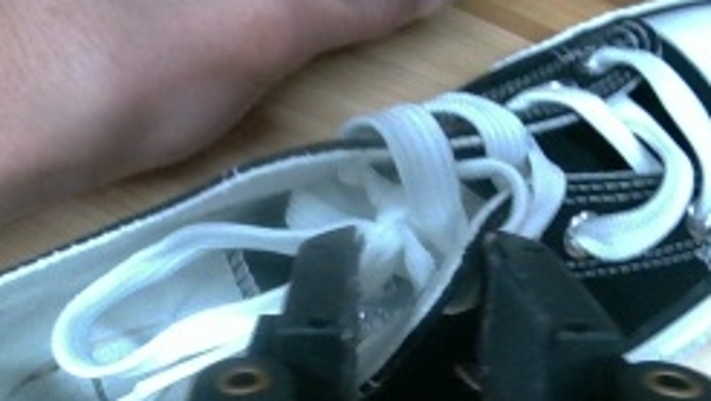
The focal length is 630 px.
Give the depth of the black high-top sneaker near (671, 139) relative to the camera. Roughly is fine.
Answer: 140mm
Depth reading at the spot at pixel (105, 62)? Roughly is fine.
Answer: 136mm
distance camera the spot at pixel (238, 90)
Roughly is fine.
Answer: 151mm
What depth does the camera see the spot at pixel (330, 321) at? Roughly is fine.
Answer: 75mm
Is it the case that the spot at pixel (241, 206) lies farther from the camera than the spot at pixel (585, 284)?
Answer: No
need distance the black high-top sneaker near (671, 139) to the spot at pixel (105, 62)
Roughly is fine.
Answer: 124mm
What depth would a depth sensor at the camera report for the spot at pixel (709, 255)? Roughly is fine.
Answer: 143mm
